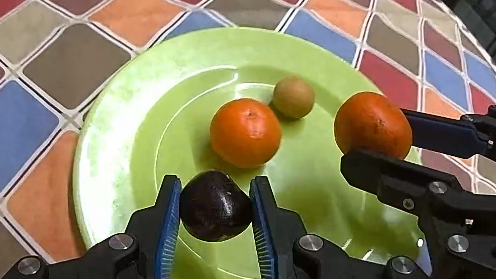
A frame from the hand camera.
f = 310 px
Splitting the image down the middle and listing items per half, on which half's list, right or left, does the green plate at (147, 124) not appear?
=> right
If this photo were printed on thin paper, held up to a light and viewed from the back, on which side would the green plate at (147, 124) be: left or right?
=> right
